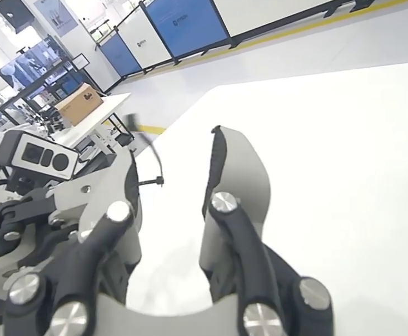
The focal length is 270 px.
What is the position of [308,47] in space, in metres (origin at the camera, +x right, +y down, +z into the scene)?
(0.796, -0.942, 1.980)

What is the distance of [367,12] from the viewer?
73.32 inches

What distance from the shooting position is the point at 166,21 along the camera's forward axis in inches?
132.09

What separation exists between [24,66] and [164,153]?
4.583 m

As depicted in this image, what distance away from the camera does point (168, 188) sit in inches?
18.72

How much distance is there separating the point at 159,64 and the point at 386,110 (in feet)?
14.092

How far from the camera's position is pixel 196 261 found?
0.328 metres

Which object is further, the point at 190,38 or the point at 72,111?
the point at 190,38

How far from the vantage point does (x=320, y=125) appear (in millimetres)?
396

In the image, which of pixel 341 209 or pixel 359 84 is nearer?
pixel 341 209

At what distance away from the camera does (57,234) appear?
17.3 centimetres

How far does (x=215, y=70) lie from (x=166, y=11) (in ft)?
4.362

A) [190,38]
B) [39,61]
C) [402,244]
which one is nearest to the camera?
[402,244]

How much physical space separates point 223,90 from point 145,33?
12.329 feet

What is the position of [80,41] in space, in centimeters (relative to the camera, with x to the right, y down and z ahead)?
(-241.2, -251.5, 449.2)

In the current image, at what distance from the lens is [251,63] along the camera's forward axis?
2322mm

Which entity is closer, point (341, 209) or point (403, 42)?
point (341, 209)

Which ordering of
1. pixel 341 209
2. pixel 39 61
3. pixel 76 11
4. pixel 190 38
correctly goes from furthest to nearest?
pixel 76 11 > pixel 39 61 > pixel 190 38 > pixel 341 209

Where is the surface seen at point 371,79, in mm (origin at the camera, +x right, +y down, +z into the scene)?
(254, -139, 408)

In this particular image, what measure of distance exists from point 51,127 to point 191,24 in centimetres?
255.8

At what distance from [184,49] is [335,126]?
143.03 inches

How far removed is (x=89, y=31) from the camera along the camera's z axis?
469.7 cm

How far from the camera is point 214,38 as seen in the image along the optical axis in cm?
310.2
